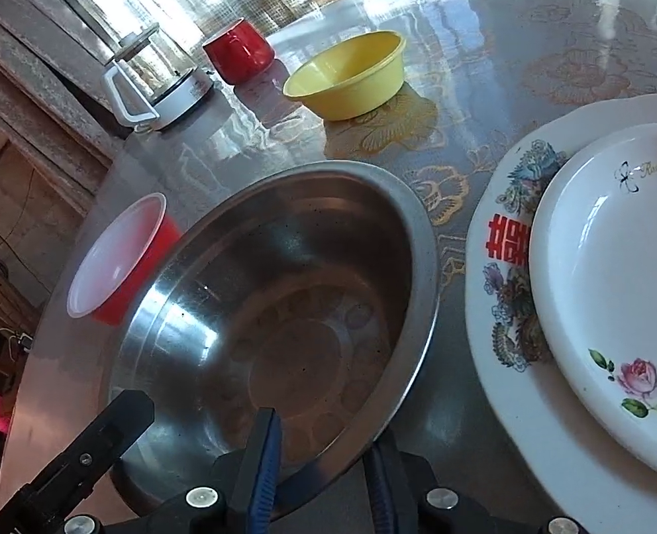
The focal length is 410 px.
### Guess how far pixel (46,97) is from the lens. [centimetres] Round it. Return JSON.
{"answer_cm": 81}

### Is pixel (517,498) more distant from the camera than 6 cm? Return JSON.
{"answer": true}

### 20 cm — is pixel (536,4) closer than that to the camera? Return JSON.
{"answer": false}

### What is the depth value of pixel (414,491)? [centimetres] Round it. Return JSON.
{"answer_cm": 8}

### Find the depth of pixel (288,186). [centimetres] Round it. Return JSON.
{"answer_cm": 19}

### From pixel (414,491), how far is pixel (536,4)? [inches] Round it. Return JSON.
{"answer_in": 19}

